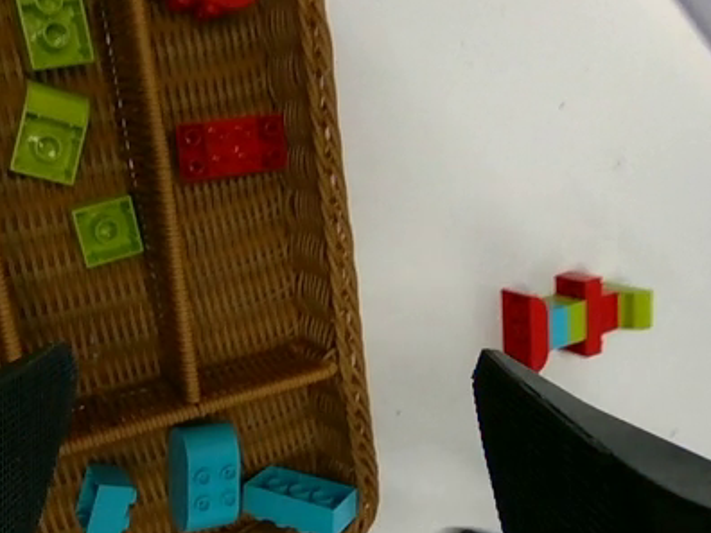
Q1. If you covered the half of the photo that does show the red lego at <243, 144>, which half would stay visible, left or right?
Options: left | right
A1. right

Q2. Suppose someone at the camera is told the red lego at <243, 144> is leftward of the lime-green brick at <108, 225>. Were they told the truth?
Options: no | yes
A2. no

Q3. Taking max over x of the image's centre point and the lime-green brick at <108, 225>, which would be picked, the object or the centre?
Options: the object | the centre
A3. the centre

